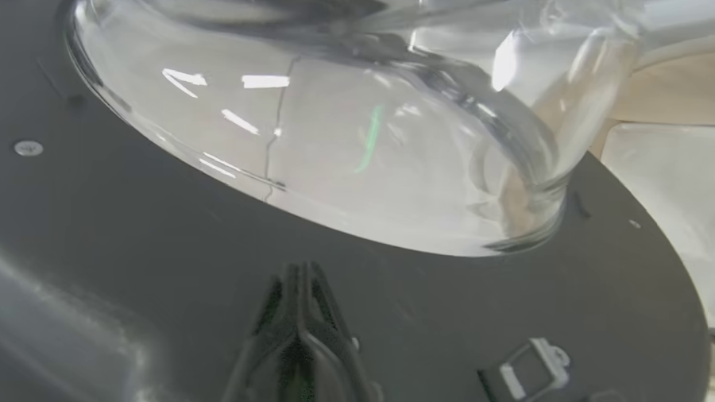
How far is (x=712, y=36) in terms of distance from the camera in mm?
311

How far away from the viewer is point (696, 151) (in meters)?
0.423

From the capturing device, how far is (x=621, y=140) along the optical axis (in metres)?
0.469

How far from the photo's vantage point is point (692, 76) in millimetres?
353

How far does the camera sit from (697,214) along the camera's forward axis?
1.415 feet

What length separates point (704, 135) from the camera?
0.410 metres
